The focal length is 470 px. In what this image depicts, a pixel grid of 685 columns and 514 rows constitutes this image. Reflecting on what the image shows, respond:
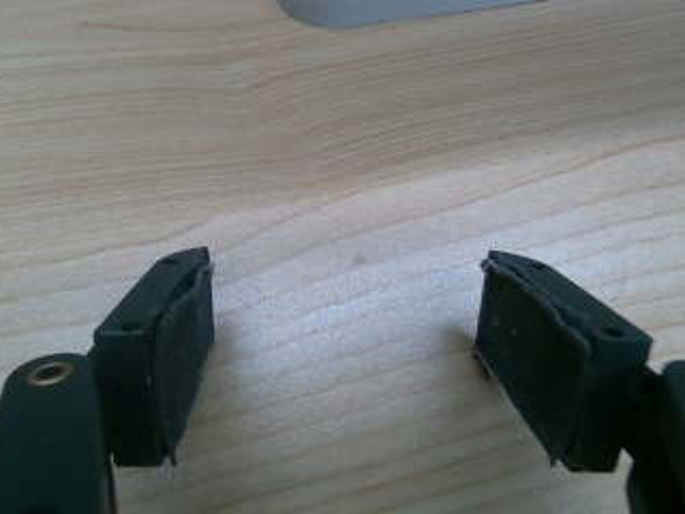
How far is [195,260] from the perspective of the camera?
0.086 meters

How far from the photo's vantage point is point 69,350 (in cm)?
10.2

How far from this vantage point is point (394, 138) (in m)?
0.141

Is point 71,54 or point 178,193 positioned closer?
point 178,193

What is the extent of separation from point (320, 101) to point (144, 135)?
55 mm

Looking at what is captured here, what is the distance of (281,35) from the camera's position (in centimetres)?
16.2

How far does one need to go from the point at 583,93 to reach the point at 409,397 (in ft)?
0.384

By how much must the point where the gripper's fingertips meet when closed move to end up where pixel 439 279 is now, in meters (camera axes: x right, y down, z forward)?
(0.024, -0.002, 0.005)

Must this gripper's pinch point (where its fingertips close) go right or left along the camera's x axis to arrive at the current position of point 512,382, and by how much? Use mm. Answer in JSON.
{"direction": "right", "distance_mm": 30}

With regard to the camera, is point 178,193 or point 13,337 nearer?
point 13,337

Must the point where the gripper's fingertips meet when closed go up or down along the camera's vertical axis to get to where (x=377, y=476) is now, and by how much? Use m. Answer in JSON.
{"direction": "down", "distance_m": 0.037}

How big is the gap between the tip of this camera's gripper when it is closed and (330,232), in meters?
0.017

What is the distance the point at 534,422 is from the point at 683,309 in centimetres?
6.7

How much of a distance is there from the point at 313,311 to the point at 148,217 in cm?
5.2

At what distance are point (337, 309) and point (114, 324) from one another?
0.057 metres

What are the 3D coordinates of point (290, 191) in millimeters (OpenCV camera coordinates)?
(-15, -18, 129)

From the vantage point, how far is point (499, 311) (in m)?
0.089

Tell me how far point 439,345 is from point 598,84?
0.361 feet

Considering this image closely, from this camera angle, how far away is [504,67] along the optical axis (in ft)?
0.527

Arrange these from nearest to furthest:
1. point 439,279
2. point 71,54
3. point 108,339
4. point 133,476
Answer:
point 108,339 < point 133,476 < point 439,279 < point 71,54

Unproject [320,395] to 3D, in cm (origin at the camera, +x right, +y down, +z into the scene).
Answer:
(-0.5, 3.0, 10.2)

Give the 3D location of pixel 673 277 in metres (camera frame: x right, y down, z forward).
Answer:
(0.083, 0.005, 0.124)

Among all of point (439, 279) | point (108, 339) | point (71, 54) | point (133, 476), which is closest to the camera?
point (108, 339)

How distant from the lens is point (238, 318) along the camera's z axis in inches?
4.30

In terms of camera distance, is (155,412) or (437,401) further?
(437,401)

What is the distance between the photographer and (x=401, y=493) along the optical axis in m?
0.094

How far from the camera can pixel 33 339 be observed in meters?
0.102
